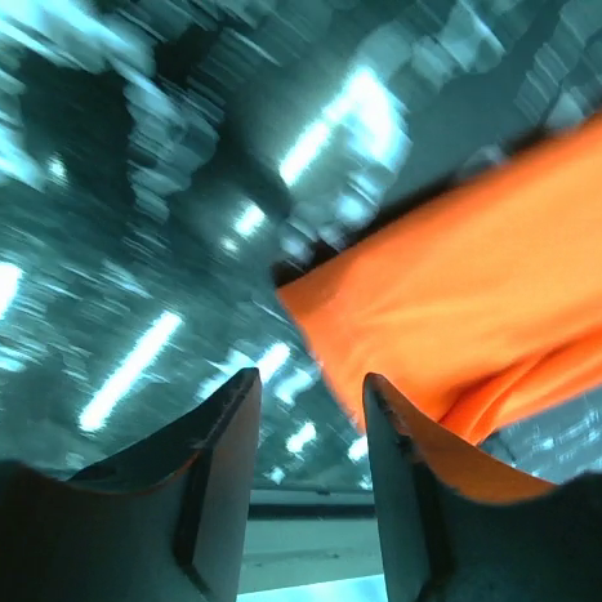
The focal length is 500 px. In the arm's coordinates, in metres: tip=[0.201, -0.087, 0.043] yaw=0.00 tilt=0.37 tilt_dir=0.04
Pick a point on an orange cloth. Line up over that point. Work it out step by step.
Orange cloth: pixel (549, 277)
Where the gripper would land: (275, 299)
Gap right in the picture: about 0.118 m
Gap up in the picture: about -0.024 m (measured parallel to the ground, though from here the point appears above the landing spot)
Picture right, in the arm's axes = (cos(yaw), sin(yaw)) = (cos(0.00), sin(0.00)) = (1.000, 0.000)
Picture up, in the arm's axes = (-sin(yaw), cos(yaw)) = (0.000, 1.000)
Move = gap right * picture right + gap up * picture up = 0.118 * (1.000, 0.000) + (-0.024) * (0.000, 1.000) = (0.118, -0.024) m
Target = tip + move = (0.201, -0.087) + (0.118, -0.024) = (0.319, -0.111) m
Distance to move = sqrt(0.118^2 + (-0.024)^2) = 0.120 m
Already lined up (within 0.02 m)? 0.120 >= 0.02, so no
